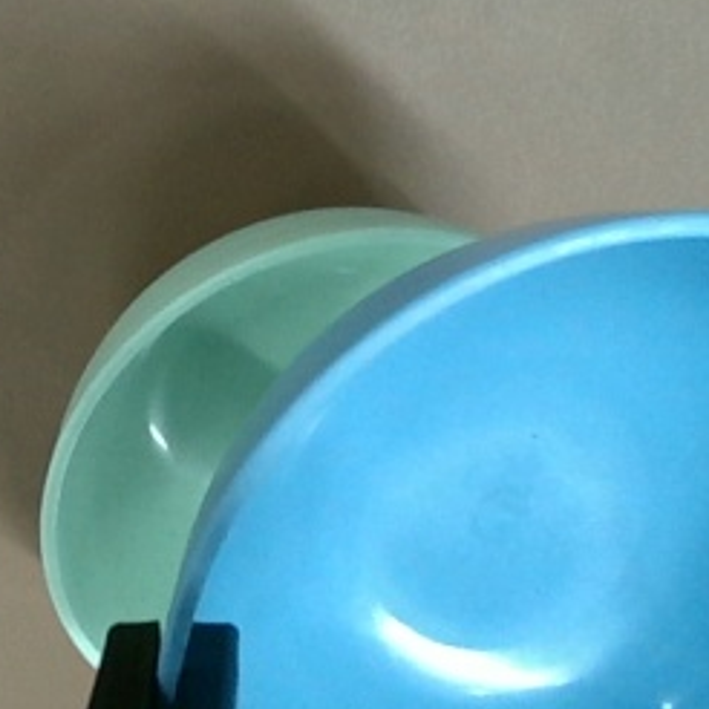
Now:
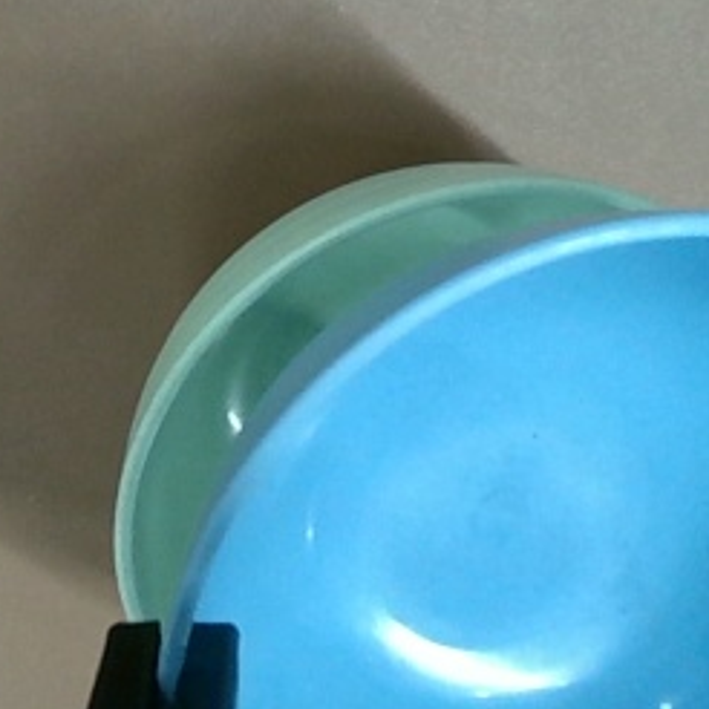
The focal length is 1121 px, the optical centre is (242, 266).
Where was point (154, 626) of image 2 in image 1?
on the gripper
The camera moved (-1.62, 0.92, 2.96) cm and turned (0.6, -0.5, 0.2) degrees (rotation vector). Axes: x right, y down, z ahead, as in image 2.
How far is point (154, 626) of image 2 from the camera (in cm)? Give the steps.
Match in image 1: it moves with the camera, so can't triangulate
Depth: about 16.2 cm
